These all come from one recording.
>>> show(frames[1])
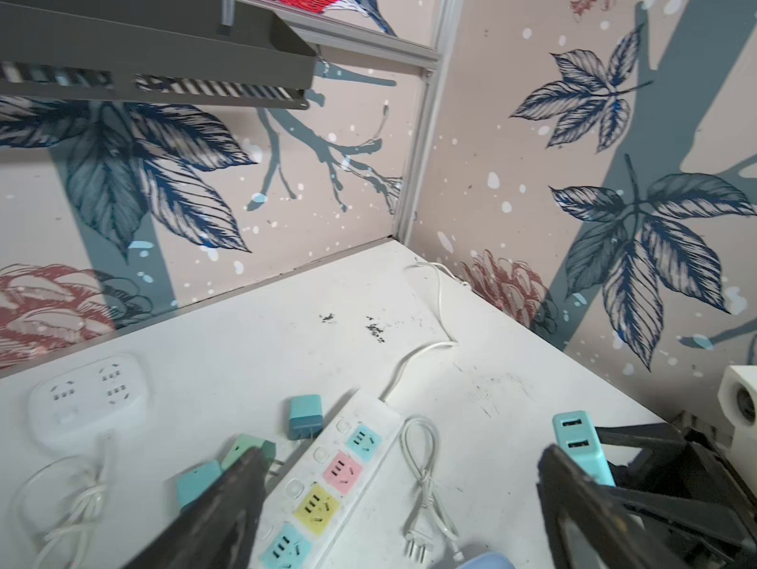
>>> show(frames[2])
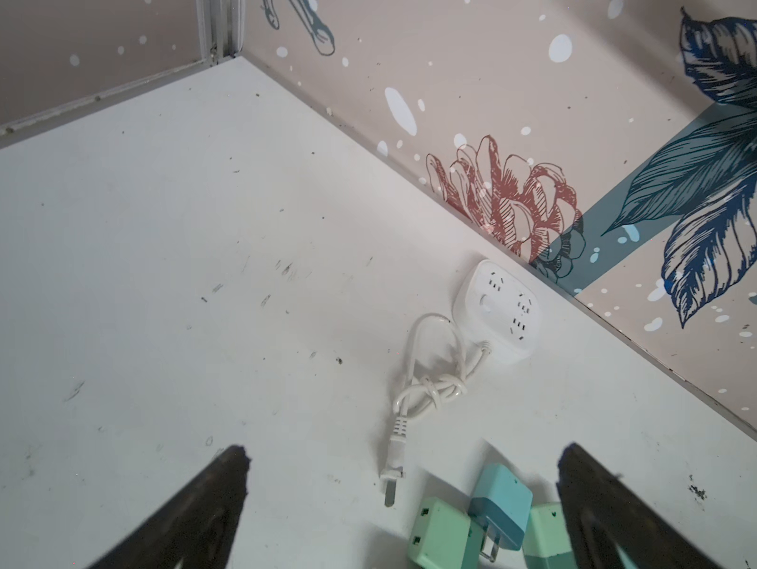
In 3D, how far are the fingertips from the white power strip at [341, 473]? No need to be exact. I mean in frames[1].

~0.32 m

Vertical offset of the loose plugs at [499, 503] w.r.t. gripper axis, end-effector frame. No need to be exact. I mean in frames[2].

0.18 m down

